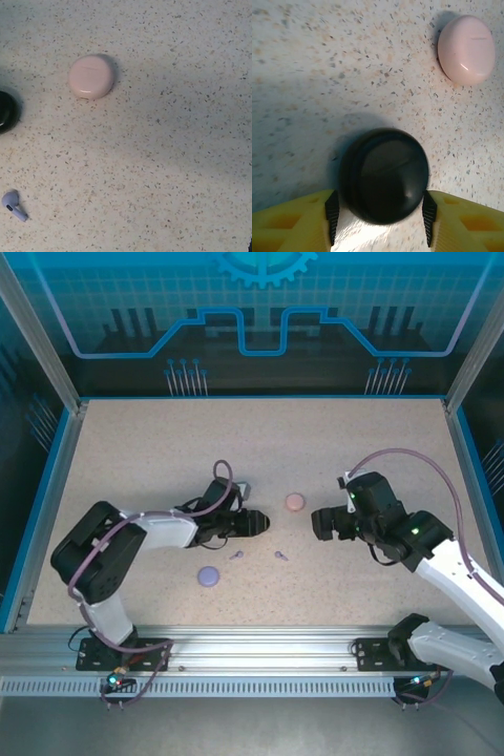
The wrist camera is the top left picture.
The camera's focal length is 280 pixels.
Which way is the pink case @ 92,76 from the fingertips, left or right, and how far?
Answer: 0.8 inches to the left.
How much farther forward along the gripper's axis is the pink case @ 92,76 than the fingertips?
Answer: 8.7 inches.
